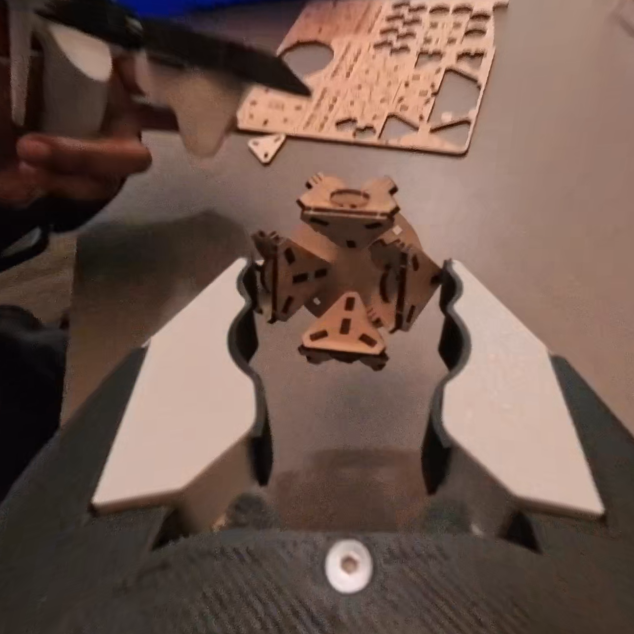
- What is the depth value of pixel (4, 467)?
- 256 mm
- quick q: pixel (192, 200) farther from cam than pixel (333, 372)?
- Yes
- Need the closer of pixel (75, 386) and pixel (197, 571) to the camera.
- Pixel (197, 571)
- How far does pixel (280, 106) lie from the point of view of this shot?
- 311 mm
